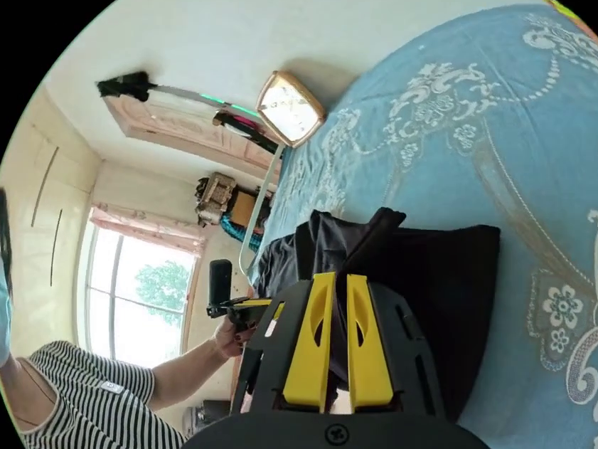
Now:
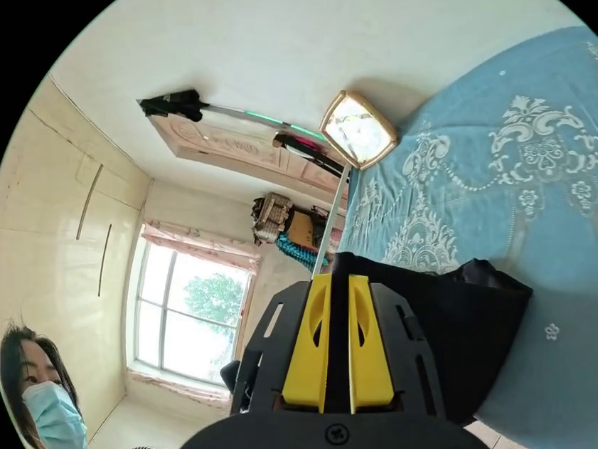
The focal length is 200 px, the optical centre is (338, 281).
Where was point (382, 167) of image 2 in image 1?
[309, 144]
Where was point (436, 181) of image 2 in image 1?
[342, 151]
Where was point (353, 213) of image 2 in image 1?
[282, 189]
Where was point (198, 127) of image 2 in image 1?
[147, 106]
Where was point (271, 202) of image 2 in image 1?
[215, 182]
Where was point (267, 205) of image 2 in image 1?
[210, 185]
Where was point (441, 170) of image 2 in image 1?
[348, 140]
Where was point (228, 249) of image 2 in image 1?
[173, 231]
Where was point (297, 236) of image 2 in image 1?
[240, 217]
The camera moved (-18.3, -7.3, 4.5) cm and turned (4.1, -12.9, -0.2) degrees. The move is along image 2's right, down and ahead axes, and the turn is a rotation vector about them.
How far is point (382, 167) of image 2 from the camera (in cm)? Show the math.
In image 1: (309, 144)
Lens distortion: too large to triangulate
Depth ≈ 101.6 cm
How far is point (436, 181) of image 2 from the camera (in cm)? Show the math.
In image 1: (342, 151)
Lens distortion: too large to triangulate
Depth ≈ 59.6 cm
